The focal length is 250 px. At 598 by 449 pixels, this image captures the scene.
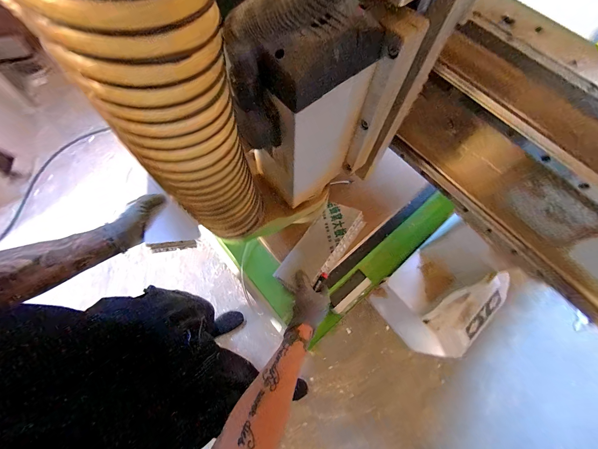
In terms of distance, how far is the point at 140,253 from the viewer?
5.170 feet

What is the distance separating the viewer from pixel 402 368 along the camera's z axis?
1.519 m

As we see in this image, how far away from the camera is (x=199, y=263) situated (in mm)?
1599

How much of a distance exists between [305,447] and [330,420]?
0.184 meters

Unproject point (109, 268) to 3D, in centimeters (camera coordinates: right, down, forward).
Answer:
(-112.6, 26.0, 150.6)

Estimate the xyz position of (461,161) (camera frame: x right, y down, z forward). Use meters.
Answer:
(0.334, -0.129, 0.522)

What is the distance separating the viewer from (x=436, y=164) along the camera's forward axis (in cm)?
56.4

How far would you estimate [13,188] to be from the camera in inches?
64.42

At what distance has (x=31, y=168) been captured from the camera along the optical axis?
1.679 metres

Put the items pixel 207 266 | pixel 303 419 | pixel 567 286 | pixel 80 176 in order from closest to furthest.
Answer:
pixel 567 286 → pixel 303 419 → pixel 207 266 → pixel 80 176

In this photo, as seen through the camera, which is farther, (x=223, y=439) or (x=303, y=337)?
(x=303, y=337)

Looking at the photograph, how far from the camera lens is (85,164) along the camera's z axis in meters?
1.825

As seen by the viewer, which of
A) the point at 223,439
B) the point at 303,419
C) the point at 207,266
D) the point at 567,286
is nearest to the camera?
the point at 223,439

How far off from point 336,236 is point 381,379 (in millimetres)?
1172

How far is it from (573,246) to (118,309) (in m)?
0.836

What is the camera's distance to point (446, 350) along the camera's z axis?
0.835 meters

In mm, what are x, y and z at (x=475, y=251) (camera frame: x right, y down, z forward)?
(540, 83, 779)

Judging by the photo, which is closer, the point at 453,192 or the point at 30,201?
the point at 453,192

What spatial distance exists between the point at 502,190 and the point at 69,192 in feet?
7.805

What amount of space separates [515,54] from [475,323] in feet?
2.451

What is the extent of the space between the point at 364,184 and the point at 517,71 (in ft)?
1.489

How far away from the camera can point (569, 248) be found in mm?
455
